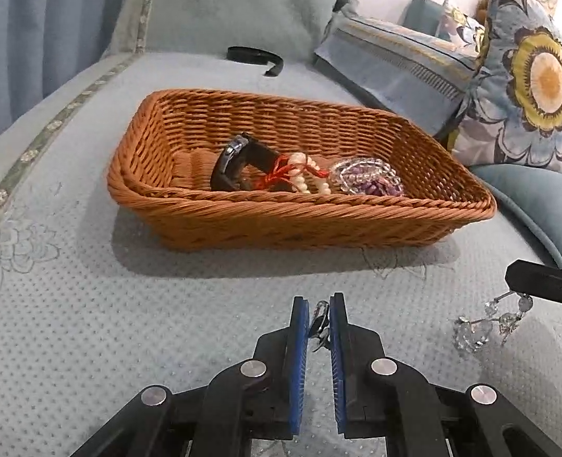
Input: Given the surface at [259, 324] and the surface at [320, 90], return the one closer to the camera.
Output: The surface at [259, 324]
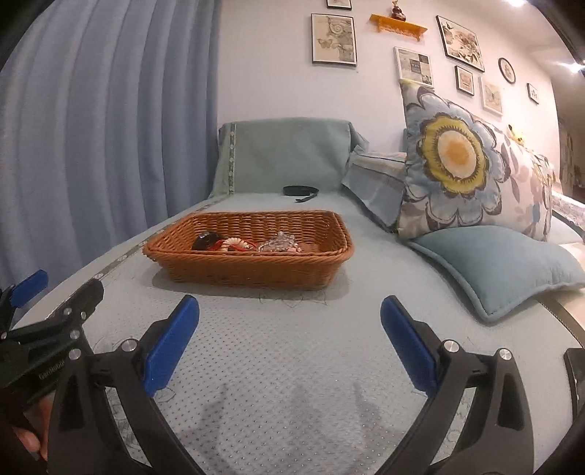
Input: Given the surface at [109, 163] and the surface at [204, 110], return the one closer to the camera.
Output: The surface at [109, 163]
